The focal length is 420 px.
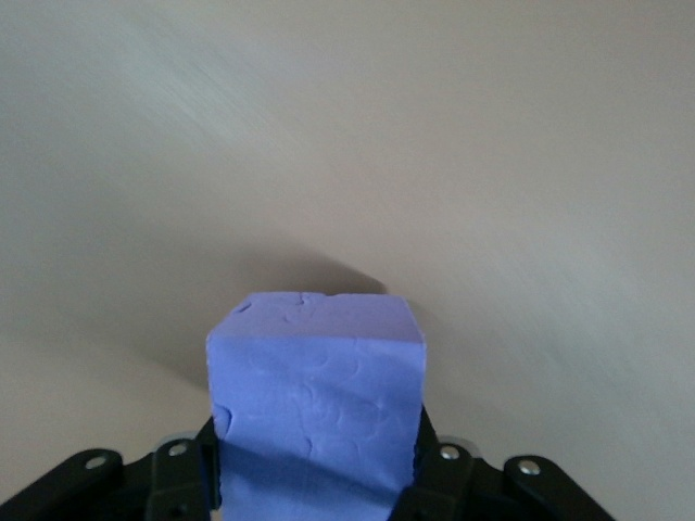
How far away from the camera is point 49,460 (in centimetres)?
19.0

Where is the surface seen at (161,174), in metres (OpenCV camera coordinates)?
(-0.078, -0.037, 0.172)

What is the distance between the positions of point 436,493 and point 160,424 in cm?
14.5

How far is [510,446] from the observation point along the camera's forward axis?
19.4 centimetres

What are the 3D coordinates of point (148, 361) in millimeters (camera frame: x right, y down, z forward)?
(-89, 43, 184)

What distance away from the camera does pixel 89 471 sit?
101 millimetres

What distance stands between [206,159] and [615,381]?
20.5cm

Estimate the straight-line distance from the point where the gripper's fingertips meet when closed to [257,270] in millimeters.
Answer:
68

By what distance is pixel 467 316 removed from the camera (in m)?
0.184

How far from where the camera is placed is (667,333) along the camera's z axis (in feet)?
0.614

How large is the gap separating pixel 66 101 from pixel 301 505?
0.571 ft

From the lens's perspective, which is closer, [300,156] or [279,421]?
[279,421]

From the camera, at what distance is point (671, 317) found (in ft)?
0.611

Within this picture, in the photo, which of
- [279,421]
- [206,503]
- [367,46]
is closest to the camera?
[206,503]

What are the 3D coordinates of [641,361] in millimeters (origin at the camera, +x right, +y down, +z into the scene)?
(132, 44, 189)

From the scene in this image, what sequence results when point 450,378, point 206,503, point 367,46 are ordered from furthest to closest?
point 450,378, point 367,46, point 206,503

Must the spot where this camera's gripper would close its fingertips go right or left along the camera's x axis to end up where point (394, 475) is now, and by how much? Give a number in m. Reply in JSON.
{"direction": "right", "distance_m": 0.023}

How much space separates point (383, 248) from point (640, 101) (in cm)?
12.2

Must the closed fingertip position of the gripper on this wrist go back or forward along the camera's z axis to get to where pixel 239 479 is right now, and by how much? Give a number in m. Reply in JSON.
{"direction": "back", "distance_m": 0.045}

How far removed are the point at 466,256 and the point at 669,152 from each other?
95 mm

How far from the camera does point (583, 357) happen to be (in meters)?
0.188

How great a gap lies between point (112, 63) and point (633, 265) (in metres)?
0.233

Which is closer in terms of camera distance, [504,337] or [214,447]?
[214,447]

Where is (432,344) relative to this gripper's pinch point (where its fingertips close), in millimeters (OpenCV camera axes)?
(46, -27, 21)

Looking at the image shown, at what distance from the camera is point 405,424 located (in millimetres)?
116

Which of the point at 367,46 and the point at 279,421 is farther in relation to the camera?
the point at 367,46

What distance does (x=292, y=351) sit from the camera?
0.373 ft
